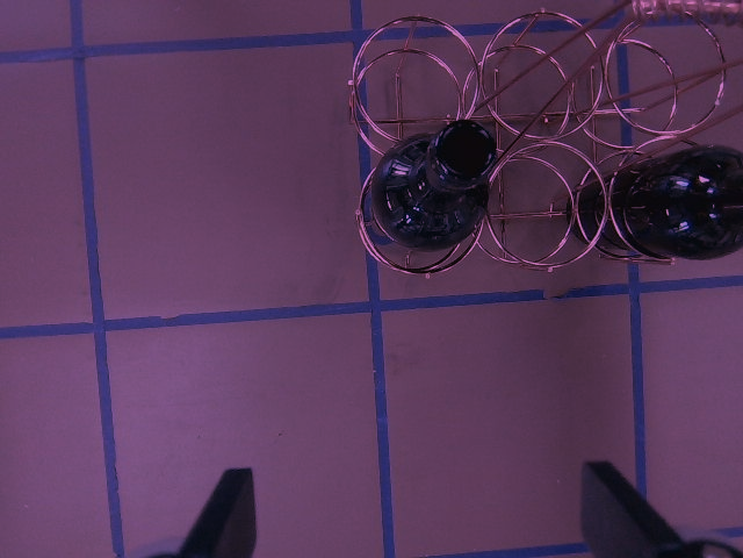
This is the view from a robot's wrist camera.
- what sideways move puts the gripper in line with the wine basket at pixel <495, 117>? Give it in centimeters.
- right 8.7 cm
